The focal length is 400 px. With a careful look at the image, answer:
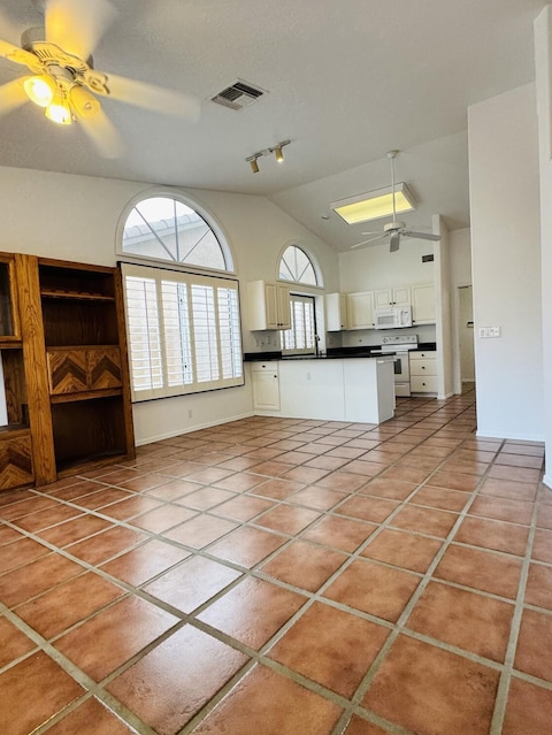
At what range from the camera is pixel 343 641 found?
1459 millimetres

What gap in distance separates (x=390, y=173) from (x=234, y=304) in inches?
121

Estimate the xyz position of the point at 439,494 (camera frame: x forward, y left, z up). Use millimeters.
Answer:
(2702, -1161, -887)

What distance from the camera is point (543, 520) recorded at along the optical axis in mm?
2218

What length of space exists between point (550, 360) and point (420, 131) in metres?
3.32

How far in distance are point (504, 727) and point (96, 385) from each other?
3903 millimetres

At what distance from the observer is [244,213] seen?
6.37 m

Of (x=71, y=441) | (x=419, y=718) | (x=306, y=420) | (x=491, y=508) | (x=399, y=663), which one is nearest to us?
(x=419, y=718)

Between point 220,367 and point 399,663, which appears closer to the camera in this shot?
point 399,663

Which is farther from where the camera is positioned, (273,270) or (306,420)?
(273,270)

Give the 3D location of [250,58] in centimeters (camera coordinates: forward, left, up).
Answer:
(295, 18, 229)

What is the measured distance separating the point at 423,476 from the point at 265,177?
4538 millimetres

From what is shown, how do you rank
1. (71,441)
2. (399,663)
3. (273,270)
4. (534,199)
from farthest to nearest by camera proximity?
1. (273,270)
2. (71,441)
3. (534,199)
4. (399,663)

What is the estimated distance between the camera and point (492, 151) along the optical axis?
12.7 ft

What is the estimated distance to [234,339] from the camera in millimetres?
6180

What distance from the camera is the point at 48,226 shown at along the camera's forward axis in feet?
13.9

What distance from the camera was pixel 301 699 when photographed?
1.24m

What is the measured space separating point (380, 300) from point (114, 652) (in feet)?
24.6

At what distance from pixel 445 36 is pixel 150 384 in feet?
14.6

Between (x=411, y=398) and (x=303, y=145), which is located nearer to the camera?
(x=303, y=145)

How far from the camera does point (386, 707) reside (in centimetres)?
118

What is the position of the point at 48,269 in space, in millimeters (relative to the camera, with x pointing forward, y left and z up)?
(4098, 2210, 966)

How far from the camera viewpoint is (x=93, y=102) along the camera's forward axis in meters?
2.39
